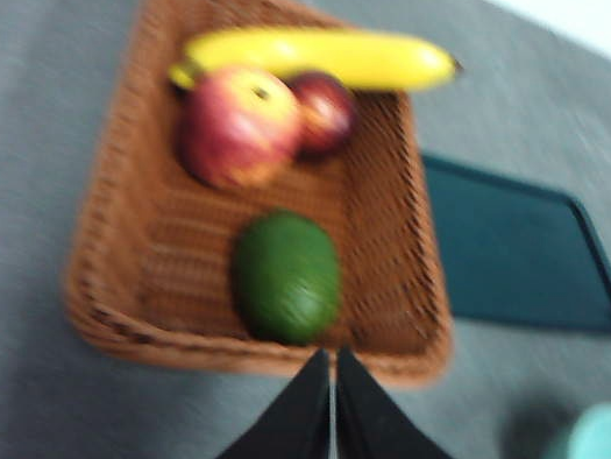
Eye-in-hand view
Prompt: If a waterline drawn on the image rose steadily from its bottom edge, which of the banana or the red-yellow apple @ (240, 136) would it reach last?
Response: the banana

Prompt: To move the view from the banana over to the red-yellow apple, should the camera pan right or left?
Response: left

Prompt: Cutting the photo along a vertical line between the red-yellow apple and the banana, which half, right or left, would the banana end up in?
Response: right

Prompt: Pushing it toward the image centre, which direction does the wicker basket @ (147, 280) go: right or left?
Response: right

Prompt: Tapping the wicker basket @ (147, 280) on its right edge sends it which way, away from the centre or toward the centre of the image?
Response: away from the centre

